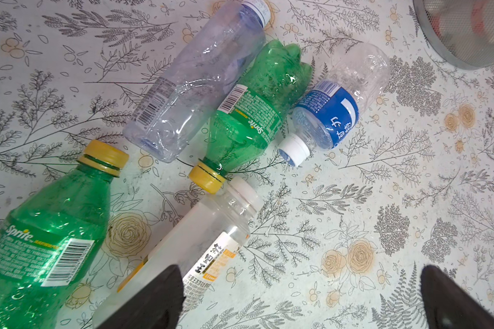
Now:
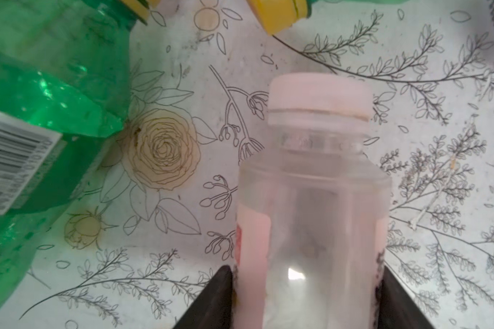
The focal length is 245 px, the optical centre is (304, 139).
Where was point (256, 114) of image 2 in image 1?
[180, 202]
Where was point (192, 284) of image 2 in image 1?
hidden
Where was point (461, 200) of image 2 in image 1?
[285, 217]
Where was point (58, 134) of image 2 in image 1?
[93, 240]
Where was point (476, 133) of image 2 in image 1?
[286, 186]
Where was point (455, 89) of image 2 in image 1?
[273, 169]
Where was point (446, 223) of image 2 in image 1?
[281, 229]
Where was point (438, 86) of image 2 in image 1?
[266, 169]
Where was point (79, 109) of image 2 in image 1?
[98, 227]
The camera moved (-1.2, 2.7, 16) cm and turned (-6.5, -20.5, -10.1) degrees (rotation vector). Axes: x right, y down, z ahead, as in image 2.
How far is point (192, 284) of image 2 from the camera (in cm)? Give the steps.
Same point in image 1: hidden, so can't triangulate
Depth by eye ≈ 12.7 cm
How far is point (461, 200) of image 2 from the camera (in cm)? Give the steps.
Same point in image 1: (285, 217)
Lens distortion: small, but non-square pixels can throw off triangulation
Depth by eye ≈ 12.8 cm
